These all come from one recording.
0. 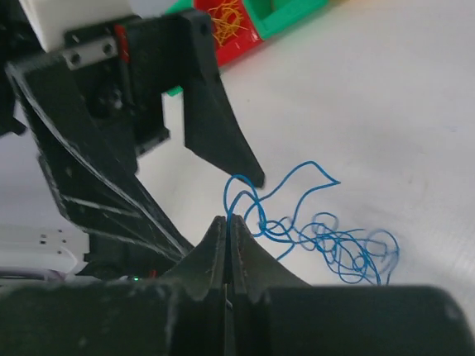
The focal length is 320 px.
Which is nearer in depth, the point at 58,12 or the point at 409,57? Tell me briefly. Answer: The point at 58,12, it seems.
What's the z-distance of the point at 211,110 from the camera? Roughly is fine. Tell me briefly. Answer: 22 centimetres, roughly.
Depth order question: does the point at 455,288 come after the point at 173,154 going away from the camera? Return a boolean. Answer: False
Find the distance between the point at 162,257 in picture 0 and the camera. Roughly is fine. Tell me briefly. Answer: Depth: 59 centimetres.
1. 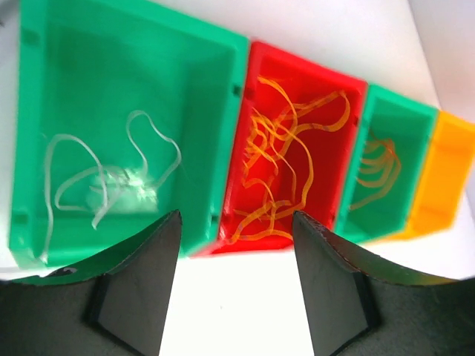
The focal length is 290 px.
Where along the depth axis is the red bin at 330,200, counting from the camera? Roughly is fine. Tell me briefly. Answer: Somewhere near 27 centimetres.
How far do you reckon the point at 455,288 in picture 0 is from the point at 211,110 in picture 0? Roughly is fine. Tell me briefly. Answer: Straight line: 29 centimetres.
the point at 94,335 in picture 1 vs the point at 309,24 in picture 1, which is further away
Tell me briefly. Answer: Probably the point at 309,24 in picture 1.
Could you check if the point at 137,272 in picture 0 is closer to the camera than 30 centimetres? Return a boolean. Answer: False
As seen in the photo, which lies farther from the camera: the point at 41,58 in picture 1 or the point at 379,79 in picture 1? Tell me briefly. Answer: The point at 379,79 in picture 1 is deeper.
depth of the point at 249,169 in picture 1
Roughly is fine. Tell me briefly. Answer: That's 29 centimetres.
